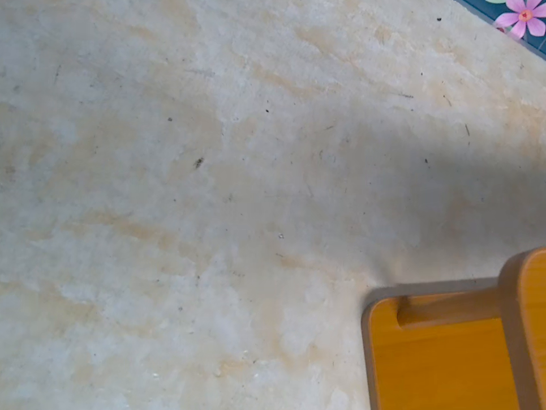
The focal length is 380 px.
The straight-line distance between the surface at <91, 234> and the surface at <224, 347> is ten centimetres.
The distance between the lens and the surface at <224, 347> is twenty-four centimetres.
Comparing how far the surface at <91, 234> and the surface at <231, 60> are from the camera, the farther is the surface at <231, 60>.
The distance separating the surface at <96, 225> and the surface at <30, 312> is roughly five centimetres.
The surface at <120, 237> is at a depth of twenty-five centimetres.
